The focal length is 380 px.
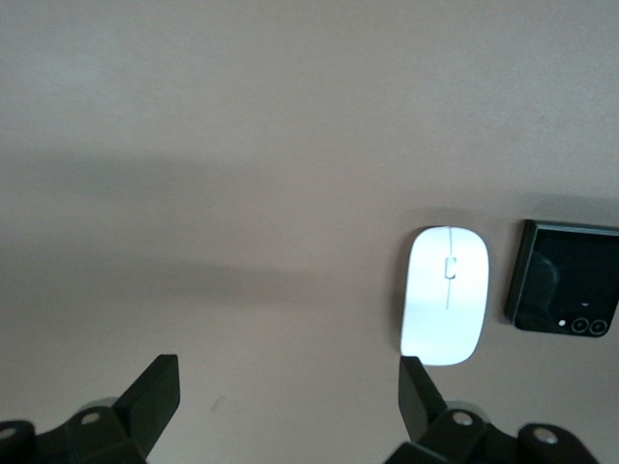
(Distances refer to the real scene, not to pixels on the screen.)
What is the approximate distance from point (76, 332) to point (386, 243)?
0.884 ft

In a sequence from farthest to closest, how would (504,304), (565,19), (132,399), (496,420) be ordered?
1. (496,420)
2. (504,304)
3. (565,19)
4. (132,399)

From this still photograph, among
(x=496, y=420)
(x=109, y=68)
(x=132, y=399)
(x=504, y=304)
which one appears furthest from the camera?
(x=496, y=420)

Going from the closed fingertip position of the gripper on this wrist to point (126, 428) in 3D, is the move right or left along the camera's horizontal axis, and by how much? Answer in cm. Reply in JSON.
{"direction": "left", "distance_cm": 4.5}

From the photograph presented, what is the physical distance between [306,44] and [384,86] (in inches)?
2.34

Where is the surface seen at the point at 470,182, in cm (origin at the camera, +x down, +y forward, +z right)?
(-3.8, 26.5, 11.2)

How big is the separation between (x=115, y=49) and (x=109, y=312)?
20.2 centimetres

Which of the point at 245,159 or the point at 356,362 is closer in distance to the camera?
the point at 245,159

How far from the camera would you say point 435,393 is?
0.397ft

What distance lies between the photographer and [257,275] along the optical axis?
29.3cm

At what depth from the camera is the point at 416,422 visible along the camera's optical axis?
12.7cm

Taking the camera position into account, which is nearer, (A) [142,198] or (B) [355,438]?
(A) [142,198]

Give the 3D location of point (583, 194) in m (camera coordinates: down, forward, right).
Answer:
(-0.029, 0.261, 0.191)

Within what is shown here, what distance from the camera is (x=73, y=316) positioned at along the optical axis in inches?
12.31

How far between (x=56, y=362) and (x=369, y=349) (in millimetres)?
272

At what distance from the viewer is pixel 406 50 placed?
24.6 centimetres

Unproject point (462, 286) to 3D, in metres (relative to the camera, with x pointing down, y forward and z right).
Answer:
(0.035, 0.257, 0.103)

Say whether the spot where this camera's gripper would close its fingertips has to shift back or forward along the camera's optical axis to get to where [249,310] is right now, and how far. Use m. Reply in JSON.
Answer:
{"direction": "forward", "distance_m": 0.137}

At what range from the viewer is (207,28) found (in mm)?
251

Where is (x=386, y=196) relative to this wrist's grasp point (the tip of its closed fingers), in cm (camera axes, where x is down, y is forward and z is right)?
(-9.1, 10.7, 6.4)

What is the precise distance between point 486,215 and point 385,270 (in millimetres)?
83

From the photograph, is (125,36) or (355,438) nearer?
(125,36)

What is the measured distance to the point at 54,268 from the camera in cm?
30.2

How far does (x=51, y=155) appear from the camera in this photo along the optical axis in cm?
27.9

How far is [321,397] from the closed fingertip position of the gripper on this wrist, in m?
0.171

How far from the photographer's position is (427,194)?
0.885 feet

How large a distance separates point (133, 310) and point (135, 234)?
0.216ft
